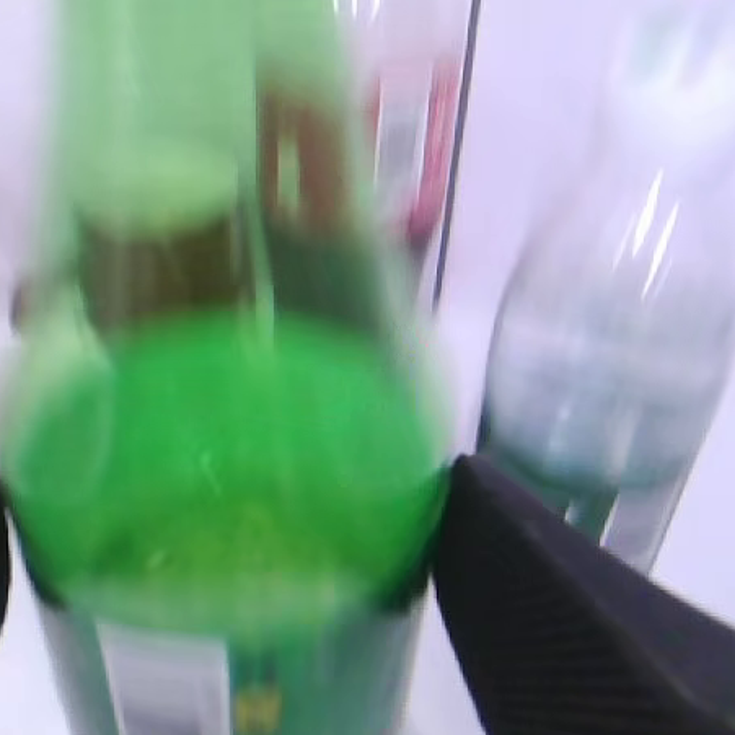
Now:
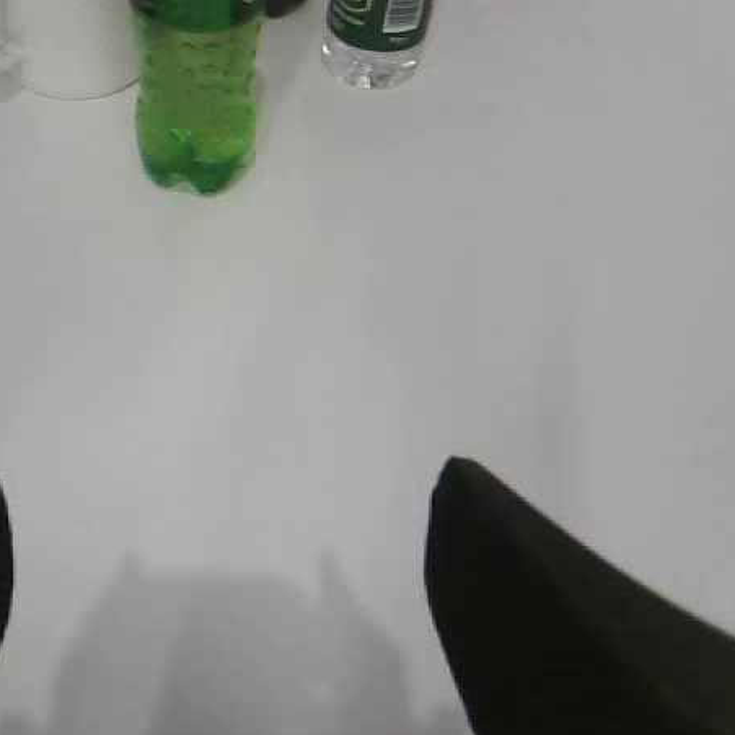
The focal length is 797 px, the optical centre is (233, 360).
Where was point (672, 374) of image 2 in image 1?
out of view
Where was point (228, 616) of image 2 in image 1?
out of view
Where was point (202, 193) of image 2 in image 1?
out of view
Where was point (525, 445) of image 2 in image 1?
out of view
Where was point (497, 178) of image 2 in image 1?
out of view
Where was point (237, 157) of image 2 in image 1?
out of view
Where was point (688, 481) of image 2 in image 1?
out of view
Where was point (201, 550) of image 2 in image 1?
out of view
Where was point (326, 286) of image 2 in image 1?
out of view
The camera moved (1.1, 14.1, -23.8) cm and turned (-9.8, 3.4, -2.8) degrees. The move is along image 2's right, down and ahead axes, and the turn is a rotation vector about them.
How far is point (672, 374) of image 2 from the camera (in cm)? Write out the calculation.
In image 1: out of view, so can't triangulate
Estimated depth: about 33.1 cm
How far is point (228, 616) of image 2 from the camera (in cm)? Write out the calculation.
In image 1: out of view, so can't triangulate
Estimated depth: about 26.7 cm
